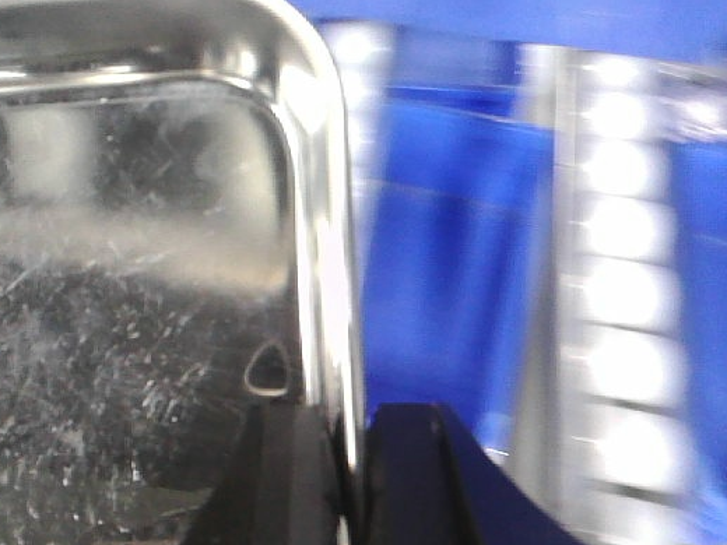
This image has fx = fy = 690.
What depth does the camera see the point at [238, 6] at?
15.5 cm
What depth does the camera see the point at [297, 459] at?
9.7 cm
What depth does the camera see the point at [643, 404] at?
29.5 cm
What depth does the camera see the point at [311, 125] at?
16.4 cm
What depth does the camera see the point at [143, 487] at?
13.8 cm
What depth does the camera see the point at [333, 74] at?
15.9 cm
